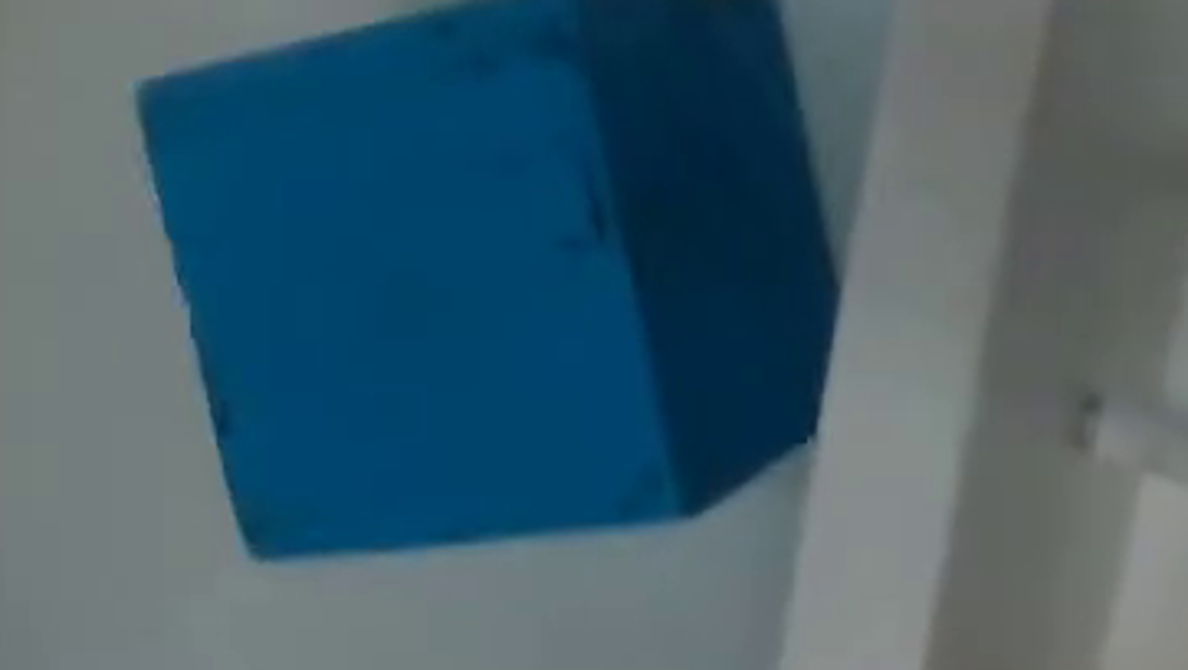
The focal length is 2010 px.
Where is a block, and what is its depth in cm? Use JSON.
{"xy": [559, 182], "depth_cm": 18.3}
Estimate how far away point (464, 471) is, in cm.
19.3
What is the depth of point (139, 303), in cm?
27.7
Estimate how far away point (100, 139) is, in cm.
27.4
